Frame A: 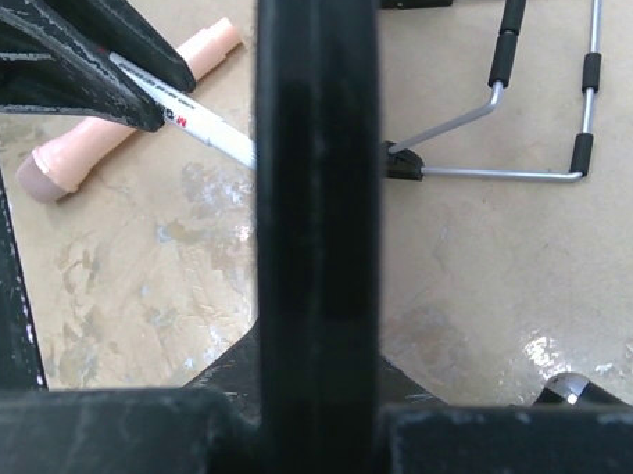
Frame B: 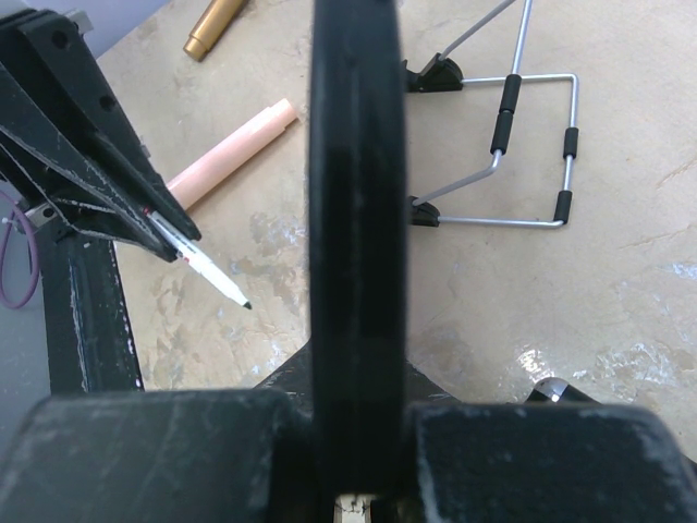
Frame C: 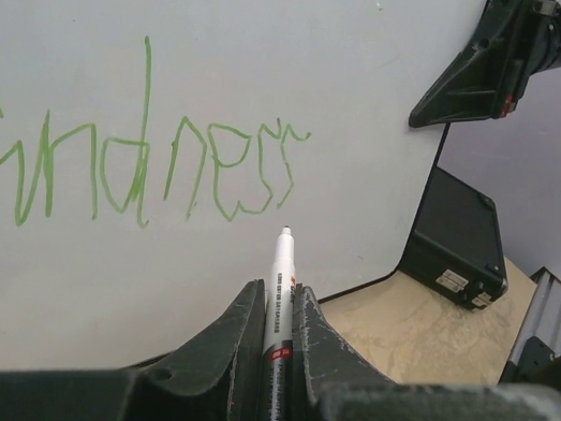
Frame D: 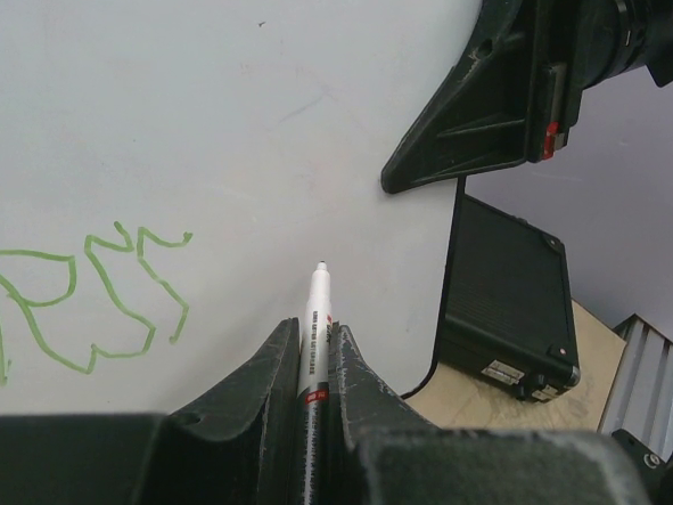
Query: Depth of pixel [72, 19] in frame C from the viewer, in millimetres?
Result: 192
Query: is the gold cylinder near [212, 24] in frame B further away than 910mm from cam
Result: nope
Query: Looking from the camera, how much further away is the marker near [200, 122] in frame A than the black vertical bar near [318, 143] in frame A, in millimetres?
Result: 121
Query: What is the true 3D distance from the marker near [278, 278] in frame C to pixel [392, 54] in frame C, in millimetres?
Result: 225
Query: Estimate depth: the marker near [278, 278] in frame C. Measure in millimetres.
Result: 141
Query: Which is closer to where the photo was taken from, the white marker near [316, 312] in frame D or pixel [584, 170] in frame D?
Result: white marker near [316, 312] in frame D
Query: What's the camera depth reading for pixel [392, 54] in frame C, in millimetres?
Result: 301
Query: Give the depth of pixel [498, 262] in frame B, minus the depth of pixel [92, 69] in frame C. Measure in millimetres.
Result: 143
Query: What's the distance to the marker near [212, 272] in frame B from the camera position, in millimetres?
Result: 222
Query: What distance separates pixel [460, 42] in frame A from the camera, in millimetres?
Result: 404
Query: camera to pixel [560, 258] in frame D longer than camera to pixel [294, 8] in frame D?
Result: yep
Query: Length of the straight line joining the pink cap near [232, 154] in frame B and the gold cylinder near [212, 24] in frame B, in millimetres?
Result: 255
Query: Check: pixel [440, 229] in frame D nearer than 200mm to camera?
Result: nope
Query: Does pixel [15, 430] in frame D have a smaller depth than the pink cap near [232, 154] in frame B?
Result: yep
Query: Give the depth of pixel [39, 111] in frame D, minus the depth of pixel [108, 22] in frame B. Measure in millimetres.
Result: -570
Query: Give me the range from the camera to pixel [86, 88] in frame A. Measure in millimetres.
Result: 173
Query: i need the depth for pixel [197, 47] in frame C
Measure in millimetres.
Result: 226
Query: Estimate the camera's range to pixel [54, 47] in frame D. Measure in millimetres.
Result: 150
